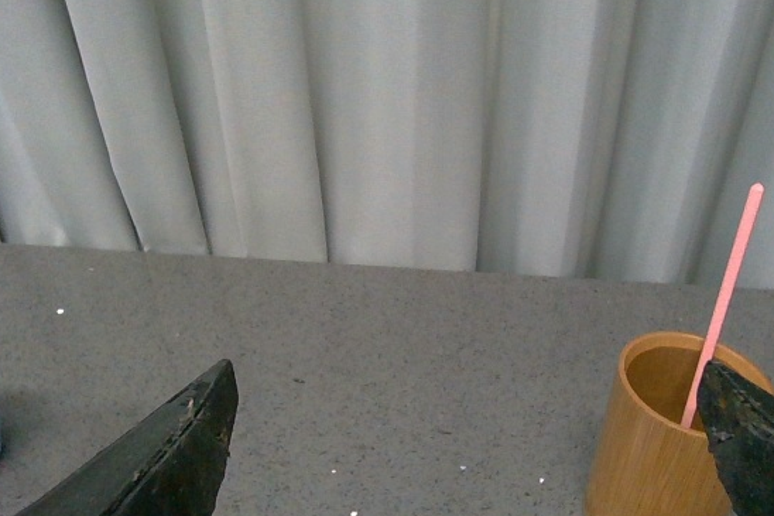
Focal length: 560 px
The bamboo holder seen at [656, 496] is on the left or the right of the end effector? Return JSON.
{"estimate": "right"}
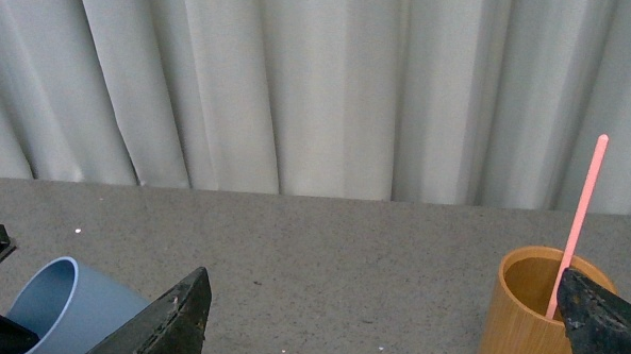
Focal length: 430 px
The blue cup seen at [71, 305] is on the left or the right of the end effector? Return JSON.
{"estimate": "left"}
